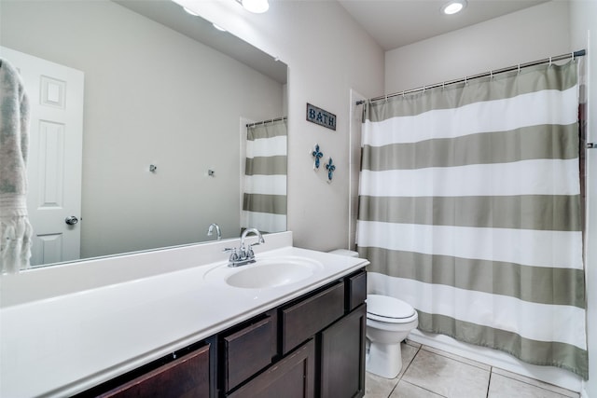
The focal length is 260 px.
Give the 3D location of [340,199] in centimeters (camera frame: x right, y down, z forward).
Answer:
(34, 1, 214)

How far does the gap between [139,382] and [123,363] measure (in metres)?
0.06

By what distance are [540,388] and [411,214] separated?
4.14 ft

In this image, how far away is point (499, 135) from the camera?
1734 mm

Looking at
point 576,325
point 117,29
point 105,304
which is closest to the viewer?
point 105,304

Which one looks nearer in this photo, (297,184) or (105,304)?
(105,304)

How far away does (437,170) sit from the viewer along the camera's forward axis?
76.4 inches

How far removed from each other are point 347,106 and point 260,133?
99cm

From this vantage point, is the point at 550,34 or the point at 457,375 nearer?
the point at 457,375

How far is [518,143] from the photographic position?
1.67 m

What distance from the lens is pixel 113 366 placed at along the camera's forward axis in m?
0.50

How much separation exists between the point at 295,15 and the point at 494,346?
8.41 ft

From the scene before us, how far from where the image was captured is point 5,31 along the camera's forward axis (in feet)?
2.51

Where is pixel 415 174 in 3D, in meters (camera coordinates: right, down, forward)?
(0.91, -0.19, 2.03)

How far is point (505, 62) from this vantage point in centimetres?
223

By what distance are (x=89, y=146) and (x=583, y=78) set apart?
2.50 metres

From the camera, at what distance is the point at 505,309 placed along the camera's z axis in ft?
5.63

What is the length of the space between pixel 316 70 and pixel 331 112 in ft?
1.04

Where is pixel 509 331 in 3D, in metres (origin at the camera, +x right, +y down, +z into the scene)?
(1.38, 0.86, 1.71)

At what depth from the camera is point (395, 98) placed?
7.02 feet

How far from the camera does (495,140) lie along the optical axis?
1745mm

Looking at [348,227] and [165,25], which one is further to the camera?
[348,227]

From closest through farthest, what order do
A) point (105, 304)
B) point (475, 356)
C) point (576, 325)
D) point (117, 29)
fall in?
point (105, 304)
point (117, 29)
point (576, 325)
point (475, 356)
